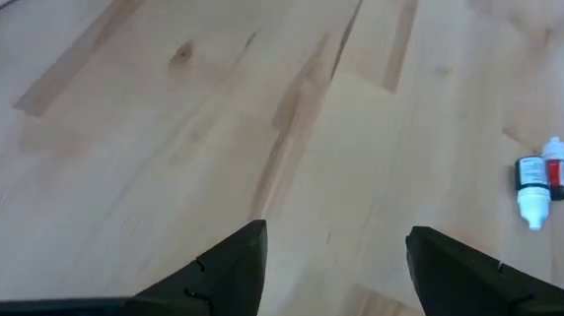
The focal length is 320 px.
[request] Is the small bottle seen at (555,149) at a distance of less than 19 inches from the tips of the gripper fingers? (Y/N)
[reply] Y
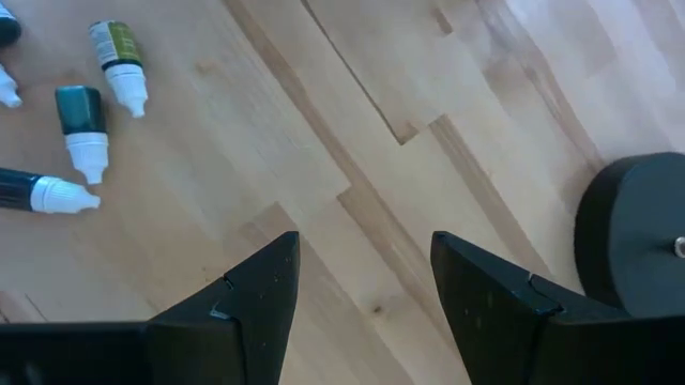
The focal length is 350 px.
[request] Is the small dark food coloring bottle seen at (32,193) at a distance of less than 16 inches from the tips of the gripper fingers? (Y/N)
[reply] Y
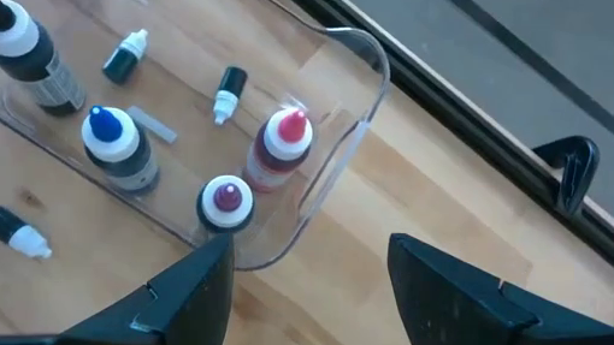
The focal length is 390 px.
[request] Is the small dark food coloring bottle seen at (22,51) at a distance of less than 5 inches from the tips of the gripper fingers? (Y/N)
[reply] N
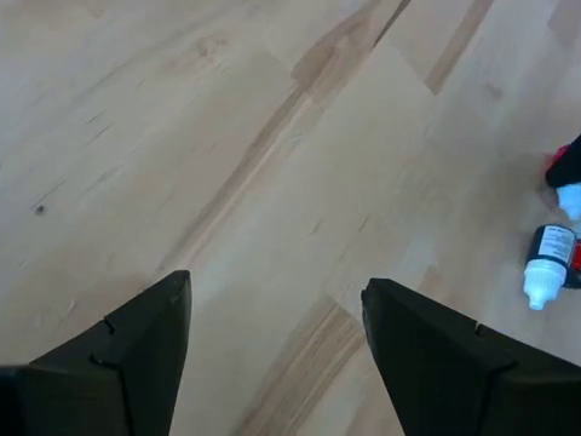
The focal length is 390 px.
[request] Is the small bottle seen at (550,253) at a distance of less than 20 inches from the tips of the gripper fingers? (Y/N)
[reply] Y
